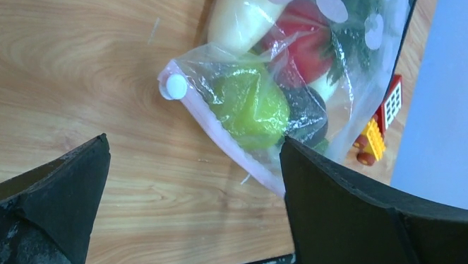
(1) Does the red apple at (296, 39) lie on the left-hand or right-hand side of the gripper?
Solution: Right.
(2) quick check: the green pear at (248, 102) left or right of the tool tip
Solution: Right.
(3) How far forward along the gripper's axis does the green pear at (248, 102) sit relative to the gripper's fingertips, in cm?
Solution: 6.9 cm.
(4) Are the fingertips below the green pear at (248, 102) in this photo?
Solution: Yes.
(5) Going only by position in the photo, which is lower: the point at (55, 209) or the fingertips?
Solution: The point at (55, 209).
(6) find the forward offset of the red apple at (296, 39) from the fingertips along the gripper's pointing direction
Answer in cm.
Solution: 11.6 cm.
